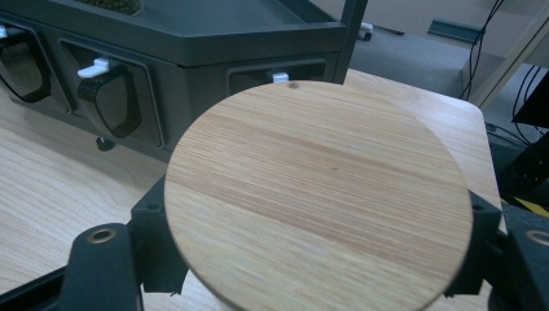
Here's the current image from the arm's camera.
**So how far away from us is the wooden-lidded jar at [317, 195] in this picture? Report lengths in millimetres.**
71

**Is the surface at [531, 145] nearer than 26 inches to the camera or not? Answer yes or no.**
No.

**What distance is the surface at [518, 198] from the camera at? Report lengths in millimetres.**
1149

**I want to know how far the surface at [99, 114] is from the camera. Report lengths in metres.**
0.207

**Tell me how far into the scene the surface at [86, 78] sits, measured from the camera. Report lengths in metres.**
0.196

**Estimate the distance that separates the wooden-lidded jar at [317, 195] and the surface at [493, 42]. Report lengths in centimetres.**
155.3

